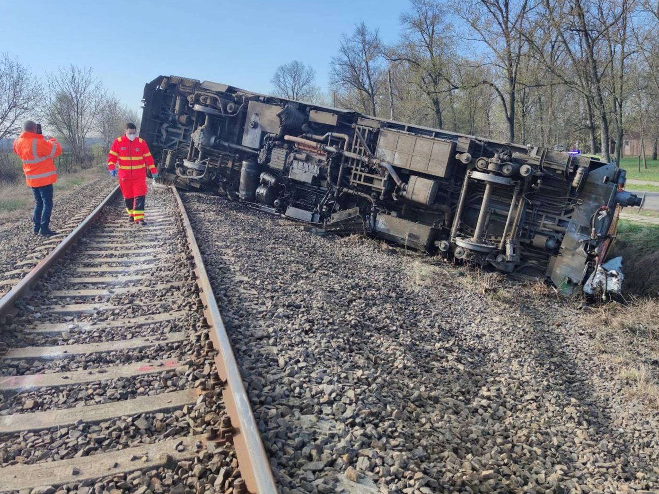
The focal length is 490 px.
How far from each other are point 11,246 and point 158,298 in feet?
14.5

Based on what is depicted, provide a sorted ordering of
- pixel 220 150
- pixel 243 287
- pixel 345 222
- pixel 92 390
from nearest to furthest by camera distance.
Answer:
pixel 92 390 < pixel 243 287 < pixel 345 222 < pixel 220 150

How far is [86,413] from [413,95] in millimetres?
30249

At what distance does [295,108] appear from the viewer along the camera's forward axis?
1138 cm

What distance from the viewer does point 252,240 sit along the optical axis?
8592mm

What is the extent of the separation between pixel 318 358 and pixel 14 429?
6.51 ft

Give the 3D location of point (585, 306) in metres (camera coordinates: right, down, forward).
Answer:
(3.91, 0.90, 7.12)

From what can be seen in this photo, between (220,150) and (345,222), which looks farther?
(220,150)

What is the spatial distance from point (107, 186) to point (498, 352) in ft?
61.1

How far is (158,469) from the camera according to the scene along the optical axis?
8.85ft

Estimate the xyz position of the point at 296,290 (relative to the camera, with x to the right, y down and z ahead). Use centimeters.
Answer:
(-38, 52, 583)

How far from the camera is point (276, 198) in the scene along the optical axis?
40.1ft

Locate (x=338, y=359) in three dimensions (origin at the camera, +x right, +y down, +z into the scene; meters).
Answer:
(0.08, 0.93, 4.02)

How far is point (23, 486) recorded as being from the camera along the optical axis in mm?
2622

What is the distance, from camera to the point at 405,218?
997 centimetres

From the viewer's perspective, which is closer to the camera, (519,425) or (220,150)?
(519,425)

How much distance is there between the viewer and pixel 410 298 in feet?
20.9

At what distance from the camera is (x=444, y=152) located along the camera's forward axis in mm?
8672

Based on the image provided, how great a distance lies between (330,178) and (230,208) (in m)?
2.90

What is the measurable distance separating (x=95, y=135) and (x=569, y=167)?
1736 inches

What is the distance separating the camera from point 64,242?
725 centimetres

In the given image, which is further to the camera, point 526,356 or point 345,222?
point 345,222

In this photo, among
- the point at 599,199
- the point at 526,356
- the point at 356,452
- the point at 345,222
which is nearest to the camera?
the point at 356,452
